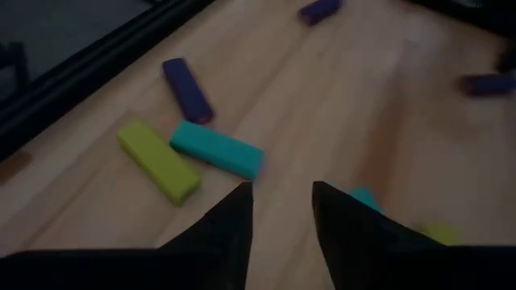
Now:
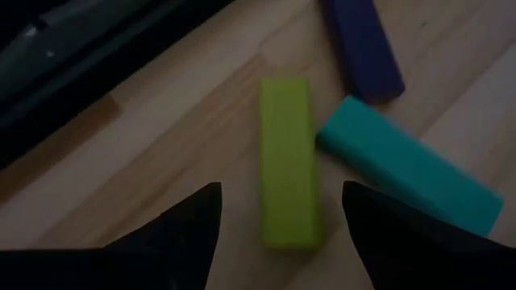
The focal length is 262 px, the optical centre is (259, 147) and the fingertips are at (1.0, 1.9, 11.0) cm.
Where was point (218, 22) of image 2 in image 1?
[100, 95]
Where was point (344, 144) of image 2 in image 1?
[186, 145]
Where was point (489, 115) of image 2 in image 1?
[264, 117]
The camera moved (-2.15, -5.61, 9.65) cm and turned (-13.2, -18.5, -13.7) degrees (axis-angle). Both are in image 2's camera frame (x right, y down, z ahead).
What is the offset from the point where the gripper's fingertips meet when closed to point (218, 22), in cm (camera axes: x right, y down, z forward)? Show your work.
Match in image 1: (100, 95)
Lens distortion: small
Corrected for the turn = (100, 95) rotated by (13.2, 18.5, 13.7) degrees = (213, 13)
Parallax in y = 13 - 22 = -9 px, too small to triangulate
Estimated depth ≈ 15.6 cm
Right of the camera = (x - centre x) · depth / focal length = (218 - 259) · 15.6 / 262 = -2.4 cm
Down from the camera = (y - centre y) · depth / focal length = (22 - 147) · 15.6 / 262 = -7.4 cm
Offset = (right, down, depth) - fingertips = (-2.4, -7.4, 15.6) - (1.0, 1.9, 11.0) = (-3.4, -9.3, 4.6) cm
Is that point where the fingertips would close? no
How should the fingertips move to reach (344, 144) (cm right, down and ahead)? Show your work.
Match in image 1: (186, 145)
Lens distortion: small
Corrected for the turn = (186, 145) rotated by (13.2, 18.5, 13.7) degrees = (281, 77)
Parallax in y = 77 - 144 = -67 px
Pixels from centre = 77 - 147 = -70 px
Depth = (focal length · move down - pixels from centre · move ahead) / parallax = (262 · (-5.61) - (-70) · 9.65) / (-67) = (-1469.82 - (-675.5)) / (-67) = -794.32 / (-67) = 11.9 cm
Right of the camera = (x - centre x) · depth / focal length = (344 - 259) · 11.9 / 262 = 3.9 cm
Down from the camera = (y - centre y) · depth / focal length = (144 - 147) · 11.9 / 262 = -0.1 cm
Offset = (right, down, depth) - fingertips = (3.9, -0.1, 11.9) - (1.0, 1.9, 11.0) = (2.9, -2.0, 0.9) cm
Is that point where the fingertips would close? no
